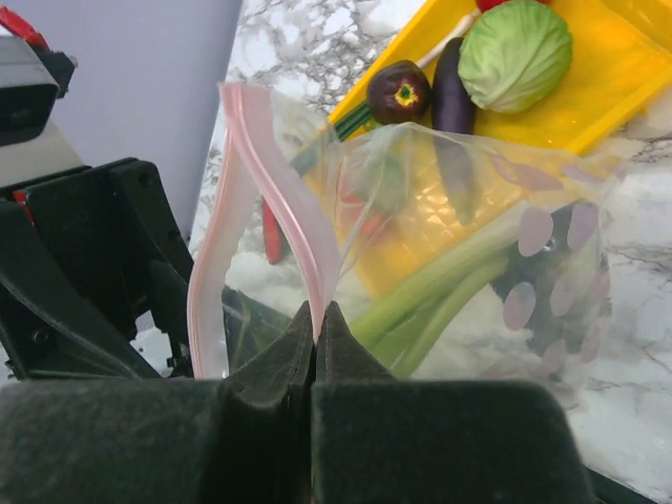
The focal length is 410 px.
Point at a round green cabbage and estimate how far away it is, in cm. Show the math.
Pixel: (517, 49)
Opposite edges: (478, 20), (549, 92)
Size in the image = sqrt((549 - 478)**2 + (92 - 20)**2) = 101 px
Real size ~ 9.6 cm
Depth = focal length * real size / size in the image = 410 * 9.6 / 101 = 39.0 cm
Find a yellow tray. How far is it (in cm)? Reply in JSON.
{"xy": [622, 65], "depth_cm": 38.4}
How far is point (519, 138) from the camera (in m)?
0.438
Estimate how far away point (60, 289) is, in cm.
17.3
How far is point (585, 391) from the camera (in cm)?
38.3
